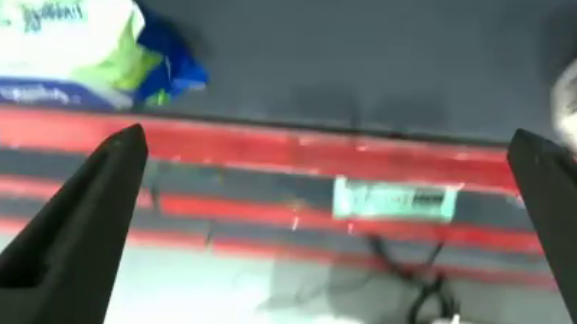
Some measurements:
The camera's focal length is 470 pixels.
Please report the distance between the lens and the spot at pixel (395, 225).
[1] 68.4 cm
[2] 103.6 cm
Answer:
1
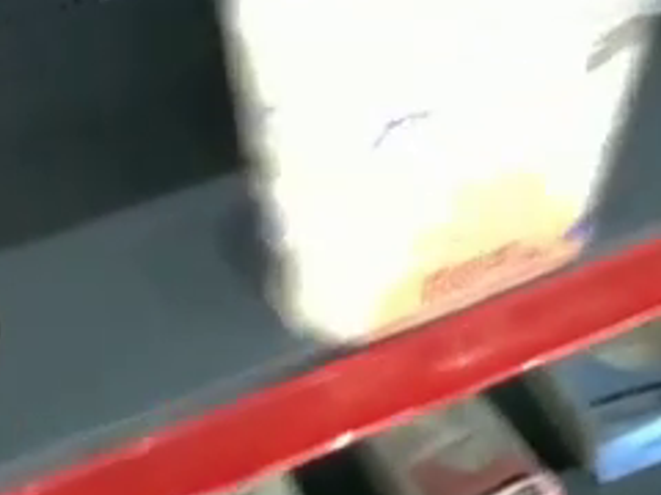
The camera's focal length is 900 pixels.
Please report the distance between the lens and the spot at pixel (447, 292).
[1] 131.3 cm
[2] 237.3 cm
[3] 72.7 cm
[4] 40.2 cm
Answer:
4
